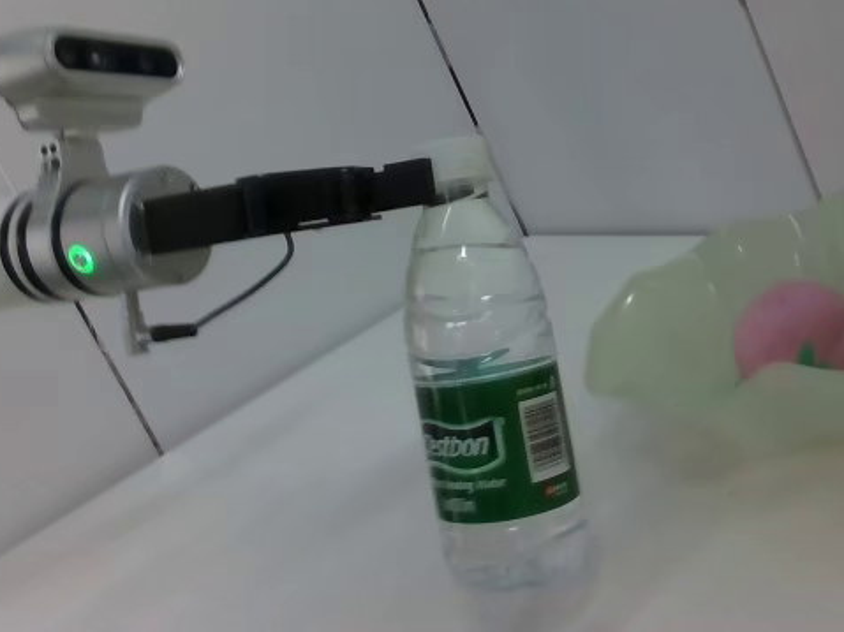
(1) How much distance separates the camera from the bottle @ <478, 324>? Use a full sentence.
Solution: In camera coordinates, the bottle @ <478, 324> has a depth of 43.7 centimeters.
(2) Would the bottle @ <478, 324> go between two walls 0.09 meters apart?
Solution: yes
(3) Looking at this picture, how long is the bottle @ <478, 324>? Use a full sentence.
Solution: The physical length of the bottle @ <478, 324> comes to roughly 19.5 centimeters.
